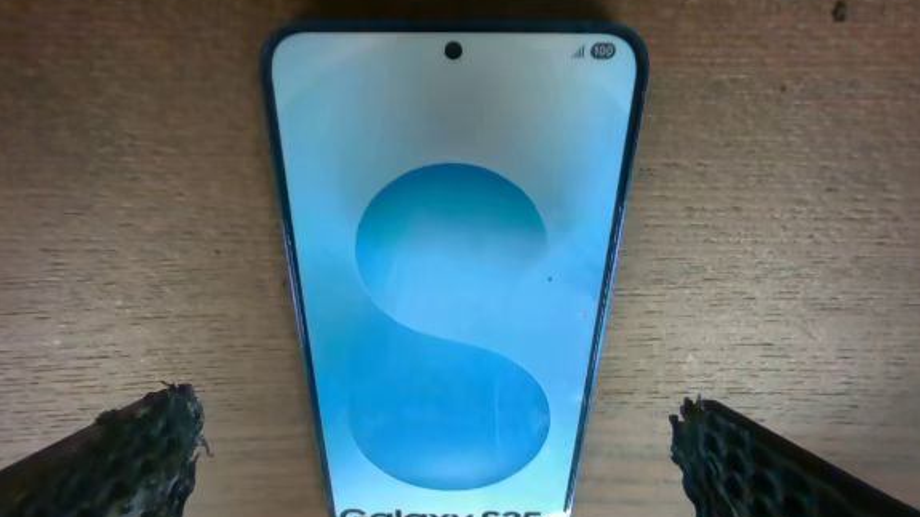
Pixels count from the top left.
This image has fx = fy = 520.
> Tell me the along-axis distance from the gripper's tips to the phone located at (453, 127).
A: 6.2 cm B: 1.9 cm C: 3.4 cm
C
> Lining up with the phone located at (453, 127) — what's the left/right and up/down move for the gripper?
A: right 0.2 cm / down 4.6 cm B: right 0.2 cm / up 4.6 cm
B
